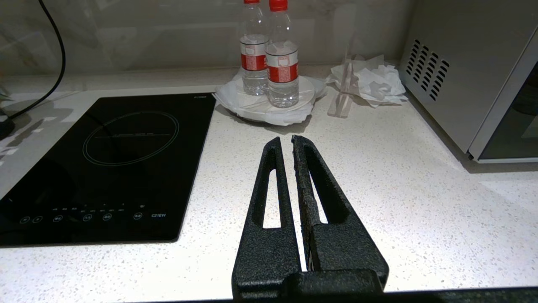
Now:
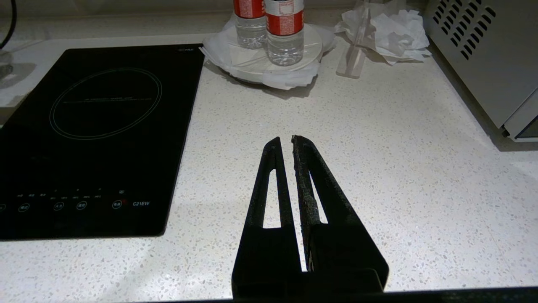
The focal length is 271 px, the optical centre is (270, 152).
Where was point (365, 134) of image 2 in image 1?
[352, 161]
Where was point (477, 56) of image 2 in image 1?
[442, 97]
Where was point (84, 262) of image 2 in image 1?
[107, 263]
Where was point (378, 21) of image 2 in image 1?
[362, 74]
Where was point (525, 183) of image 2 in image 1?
[492, 198]
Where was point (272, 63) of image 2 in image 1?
[272, 106]
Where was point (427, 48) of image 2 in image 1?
[404, 94]
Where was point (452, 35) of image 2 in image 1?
[421, 83]
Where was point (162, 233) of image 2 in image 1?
[176, 239]
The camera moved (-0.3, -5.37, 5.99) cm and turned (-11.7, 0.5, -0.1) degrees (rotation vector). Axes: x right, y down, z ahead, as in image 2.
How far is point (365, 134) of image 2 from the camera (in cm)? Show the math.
Match in image 1: (352, 161)
Lens distortion: small
Without the rotation = (352, 161) rotated by (11.7, -0.5, 0.1) degrees = (351, 105)
Disparity in y = 105 - 134 = -29 px
Pixels from centre = 105 - 152 = -47 px
Depth = (focal length × move down - pixels from centre × move ahead) / disparity = (271 × (-5.37) - (-47) × 5.99) / (-29) = (-1455.27 - (-281.53)) / (-29) = -1173.74 / (-29) = 40.5 cm
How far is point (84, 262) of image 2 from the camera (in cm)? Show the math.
Match in image 1: (107, 263)
Lens distortion: small
Without the rotation = (107, 263) rotated by (11.7, -0.5, 0.1) degrees = (113, 203)
Disparity in y = 203 - 262 = -59 px
Pixels from centre = 203 - 152 = 51 px
Depth = (focal length × move down - pixels from centre × move ahead) / disparity = (271 × (-5.37) - 51 × 5.99) / (-59) = (-1455.27 - 305.49) / (-59) = -1760.76 / (-59) = 29.8 cm
